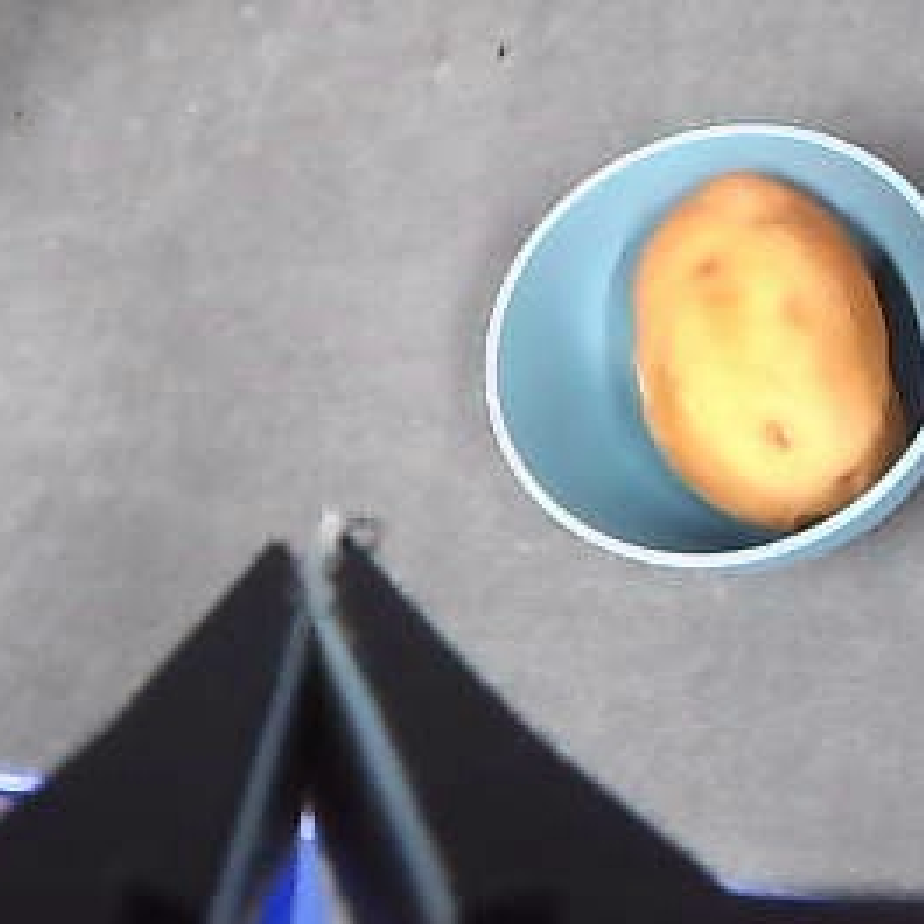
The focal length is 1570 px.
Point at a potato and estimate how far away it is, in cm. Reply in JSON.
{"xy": [761, 334], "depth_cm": 38.4}
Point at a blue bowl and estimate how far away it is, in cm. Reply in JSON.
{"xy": [582, 453], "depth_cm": 42.5}
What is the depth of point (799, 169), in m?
0.409
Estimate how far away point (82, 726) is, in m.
0.501
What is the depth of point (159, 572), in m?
0.512
